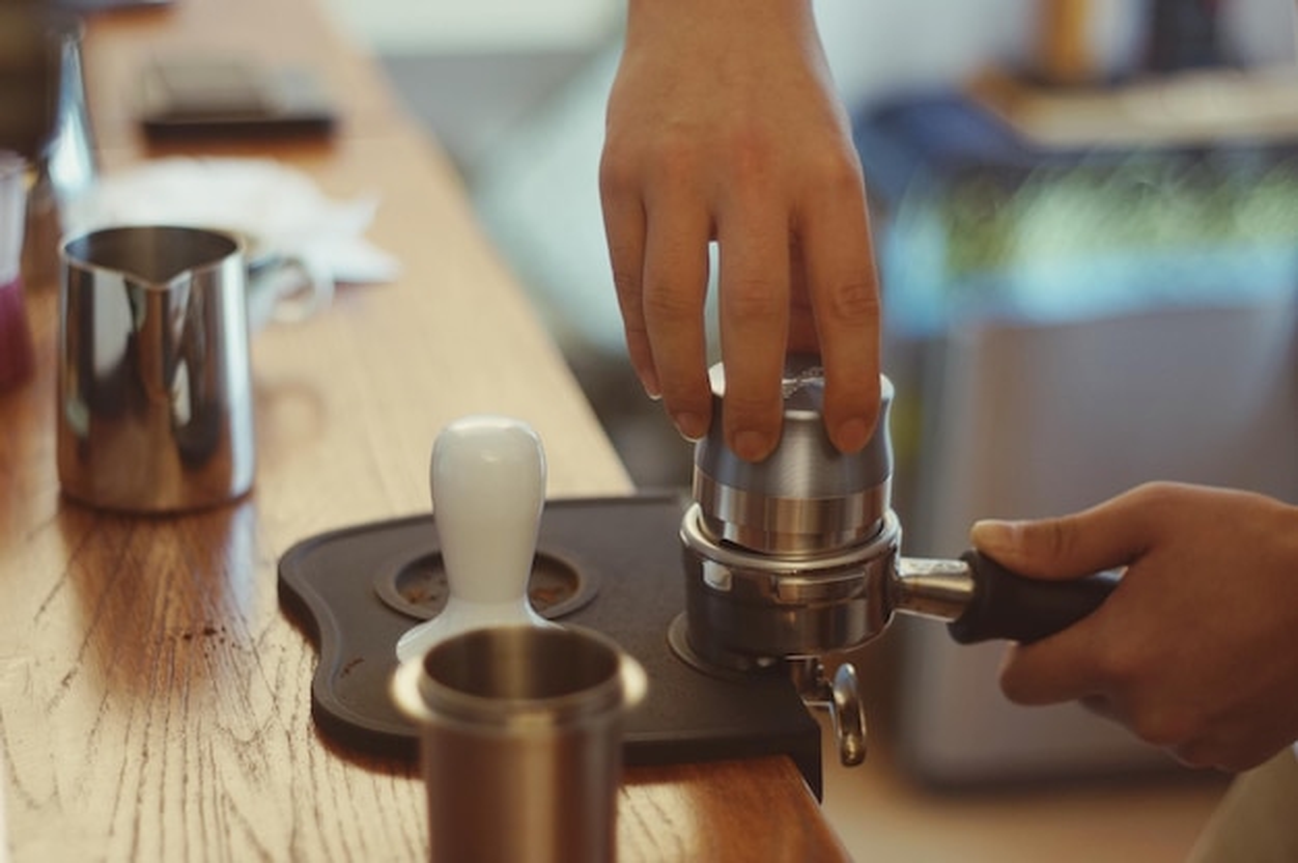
- Measured side to side, is the metal tamping cylinder at x=795, y=476 larger than 3 cm?
- Yes.
- the stainless steel cup at x=154, y=370 broader than 10 cm
- No.
- Which is nearer in depth, the white cloth at x=241, y=208 or the metal tamping cylinder at x=795, y=476? Answer in a sentence.
- That would be the metal tamping cylinder.
